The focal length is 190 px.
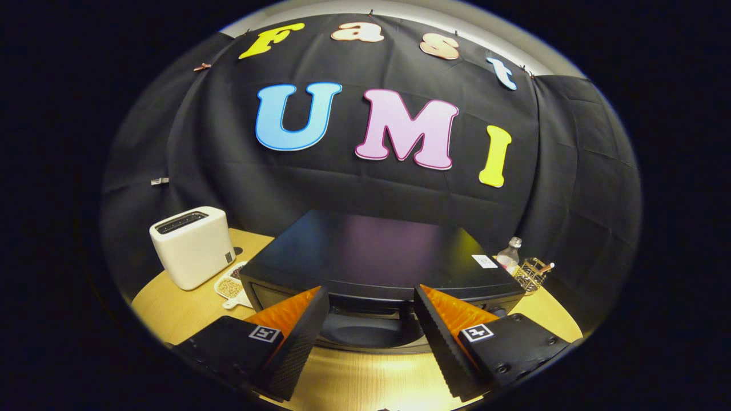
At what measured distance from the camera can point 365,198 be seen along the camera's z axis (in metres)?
0.653

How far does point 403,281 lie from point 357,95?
2.201 feet

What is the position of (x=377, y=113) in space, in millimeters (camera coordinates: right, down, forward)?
(25, -398, 567)

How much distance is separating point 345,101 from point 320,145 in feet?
0.677

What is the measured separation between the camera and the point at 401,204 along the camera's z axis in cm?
67.3

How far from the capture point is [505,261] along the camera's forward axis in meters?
0.344

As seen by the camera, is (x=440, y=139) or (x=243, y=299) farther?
(x=440, y=139)

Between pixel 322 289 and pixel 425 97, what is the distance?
2.490 feet

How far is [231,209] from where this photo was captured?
59.4 cm

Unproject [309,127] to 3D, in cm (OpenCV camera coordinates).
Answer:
(-21.1, -33.6, 55.6)

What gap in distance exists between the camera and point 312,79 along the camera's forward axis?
495mm

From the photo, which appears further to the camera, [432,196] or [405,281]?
[432,196]

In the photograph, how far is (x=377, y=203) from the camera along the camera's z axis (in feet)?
2.173

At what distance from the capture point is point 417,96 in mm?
560

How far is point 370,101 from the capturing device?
551 mm

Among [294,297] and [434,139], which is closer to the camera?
[294,297]

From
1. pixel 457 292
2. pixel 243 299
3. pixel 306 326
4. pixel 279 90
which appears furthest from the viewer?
pixel 279 90

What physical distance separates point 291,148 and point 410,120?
433 millimetres

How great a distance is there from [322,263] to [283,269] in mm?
41

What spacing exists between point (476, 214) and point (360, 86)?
752 millimetres

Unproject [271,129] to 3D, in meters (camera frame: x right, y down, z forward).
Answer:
(-0.353, -0.339, 0.537)

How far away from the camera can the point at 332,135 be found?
22.66 inches

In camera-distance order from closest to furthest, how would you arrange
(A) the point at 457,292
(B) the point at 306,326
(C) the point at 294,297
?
(B) the point at 306,326 < (C) the point at 294,297 < (A) the point at 457,292
